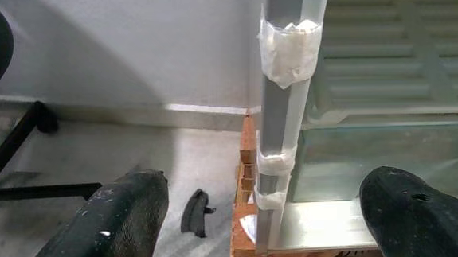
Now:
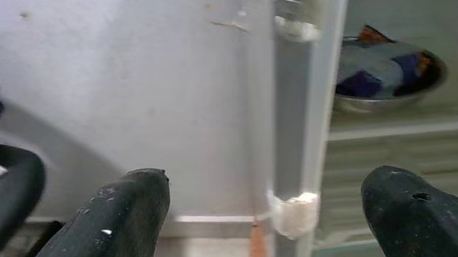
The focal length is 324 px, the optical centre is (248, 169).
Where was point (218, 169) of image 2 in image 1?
[211, 51]
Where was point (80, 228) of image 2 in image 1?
on the gripper
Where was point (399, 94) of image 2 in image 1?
out of view
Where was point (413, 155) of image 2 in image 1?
[434, 35]
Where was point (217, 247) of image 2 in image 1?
[207, 139]
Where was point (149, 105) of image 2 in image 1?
out of view
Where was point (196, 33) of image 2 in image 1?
out of view
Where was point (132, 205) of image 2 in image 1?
on the gripper
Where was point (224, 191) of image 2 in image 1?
[217, 78]
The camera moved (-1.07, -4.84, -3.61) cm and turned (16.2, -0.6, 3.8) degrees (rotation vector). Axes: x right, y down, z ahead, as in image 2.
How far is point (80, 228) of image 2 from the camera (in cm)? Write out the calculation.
In image 1: it moves with the camera, so can't triangulate
Depth by eye ~ 6.3 cm
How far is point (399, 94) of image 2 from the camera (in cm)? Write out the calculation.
In image 1: out of view, so can't triangulate
Depth by eye ~ 31.2 cm
